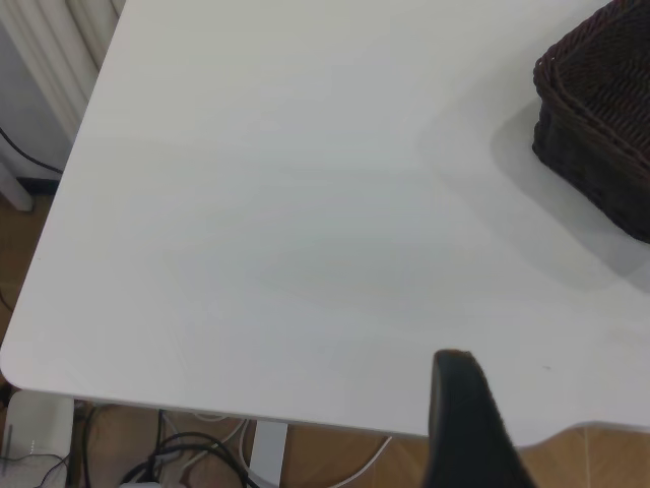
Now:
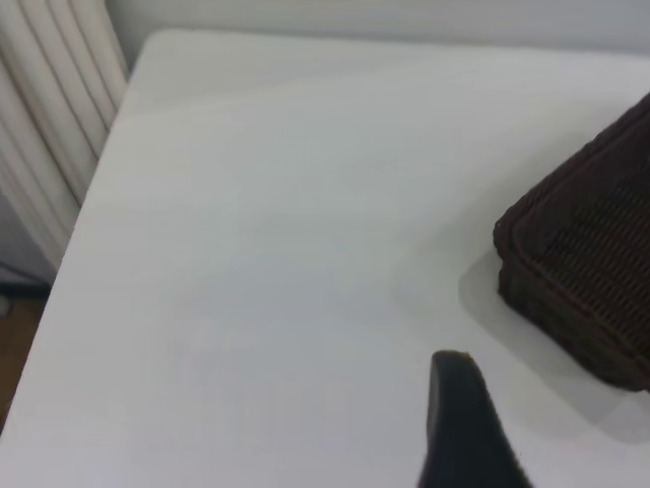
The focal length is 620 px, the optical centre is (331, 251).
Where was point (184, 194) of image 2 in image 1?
[209, 43]
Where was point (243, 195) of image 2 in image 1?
[270, 46]
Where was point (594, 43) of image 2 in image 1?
out of view
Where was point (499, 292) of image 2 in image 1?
[533, 147]
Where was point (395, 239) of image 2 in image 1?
[427, 95]
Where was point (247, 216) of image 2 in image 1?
[273, 66]
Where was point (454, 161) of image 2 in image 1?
[493, 20]
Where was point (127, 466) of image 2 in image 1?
[151, 294]
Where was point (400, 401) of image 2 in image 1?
[425, 248]
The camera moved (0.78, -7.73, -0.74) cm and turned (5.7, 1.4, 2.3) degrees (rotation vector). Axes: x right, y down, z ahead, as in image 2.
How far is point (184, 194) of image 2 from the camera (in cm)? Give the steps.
Same point in image 1: (209, 43)
Lens distortion: small
With the camera's turn undone = (209, 43) rotated by (-5.7, -1.4, -2.3) degrees = (190, 114)
Shift in y = 114 − 194 = -80 px
Pixels from centre = 114 − 251 = -137 px
Depth = (focal length × move down − pixels from centre × move ahead) / shift = (620 × (-7.73) − (-137) × (-0.74)) / (-80) = (-4792.6 − 101.38) / (-80) = -4893.98 / (-80) = 61.2 cm
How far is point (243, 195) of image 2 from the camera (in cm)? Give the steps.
Same point in image 1: (270, 46)
Lens distortion: small
With the camera's turn undone = (270, 46) rotated by (-5.7, -1.4, -2.3) degrees = (250, 115)
Shift in y = 115 − 195 = -80 px
Pixels from centre = 115 − 251 = -136 px
Depth = (focal length × move down − pixels from centre × move ahead) / shift = (620 × (-7.73) − (-136) × (-0.74)) / (-80) = (-4792.6 − 100.64) / (-80) = -4893.24 / (-80) = 61.2 cm
